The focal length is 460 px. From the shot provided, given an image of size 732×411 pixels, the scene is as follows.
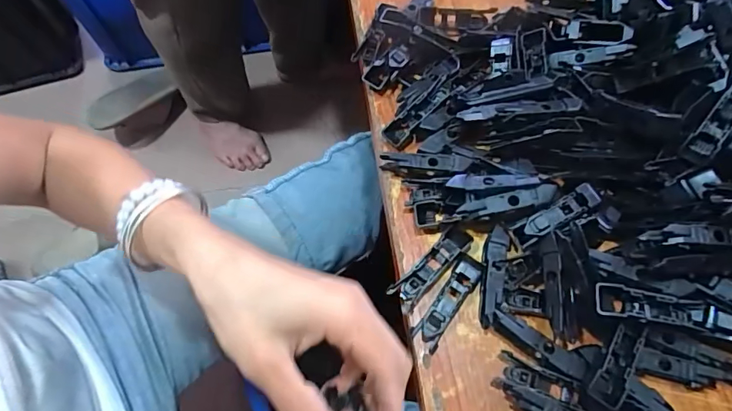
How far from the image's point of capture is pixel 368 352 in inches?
8.64

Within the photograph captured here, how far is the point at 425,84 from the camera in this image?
0.358 metres

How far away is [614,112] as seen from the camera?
325mm

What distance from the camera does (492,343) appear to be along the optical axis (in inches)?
11.92

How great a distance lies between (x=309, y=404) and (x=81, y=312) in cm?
27.1

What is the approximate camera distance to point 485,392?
0.291m

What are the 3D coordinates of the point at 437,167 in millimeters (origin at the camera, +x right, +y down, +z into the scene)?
(52, -28, 336)

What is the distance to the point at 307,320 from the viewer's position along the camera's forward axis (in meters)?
0.216

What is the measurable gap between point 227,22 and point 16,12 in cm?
42.8

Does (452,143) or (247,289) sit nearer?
(247,289)

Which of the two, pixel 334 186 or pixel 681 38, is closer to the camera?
pixel 681 38

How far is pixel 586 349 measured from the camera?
0.931ft

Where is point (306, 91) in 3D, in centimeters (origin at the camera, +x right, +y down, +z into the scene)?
(-13.6, -26.0, 104.5)

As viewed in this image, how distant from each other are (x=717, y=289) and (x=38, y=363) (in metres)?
0.427

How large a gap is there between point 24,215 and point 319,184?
71.5cm

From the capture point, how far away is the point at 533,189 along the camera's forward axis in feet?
1.002

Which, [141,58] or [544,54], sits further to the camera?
[141,58]

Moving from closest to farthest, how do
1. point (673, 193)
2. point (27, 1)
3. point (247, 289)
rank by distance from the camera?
point (247, 289) → point (673, 193) → point (27, 1)

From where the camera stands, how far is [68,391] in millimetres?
307

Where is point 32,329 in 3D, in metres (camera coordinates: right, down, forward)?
(-0.239, 0.089, 0.331)

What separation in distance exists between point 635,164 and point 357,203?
301mm

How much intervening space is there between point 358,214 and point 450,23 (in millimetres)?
235

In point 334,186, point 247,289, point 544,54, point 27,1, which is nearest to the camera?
point 247,289
